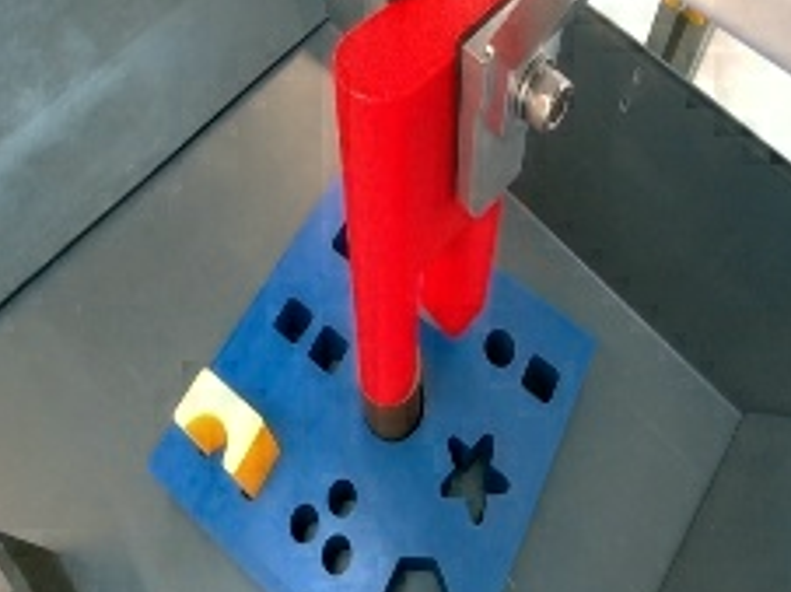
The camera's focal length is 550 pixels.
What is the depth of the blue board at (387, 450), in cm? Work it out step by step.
Actual size ≈ 22.5 cm
Opposite edges: (228, 344), (520, 539)
Size in pixels = sqrt((520 - 228)^2 + (539 - 344)^2) = 351 px
Distance = focal length * actual size / size in pixels = 550 * 22.5 / 351 = 35.3 cm
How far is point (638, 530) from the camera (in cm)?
39.8
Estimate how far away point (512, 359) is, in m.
0.41
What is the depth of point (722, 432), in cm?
42.8
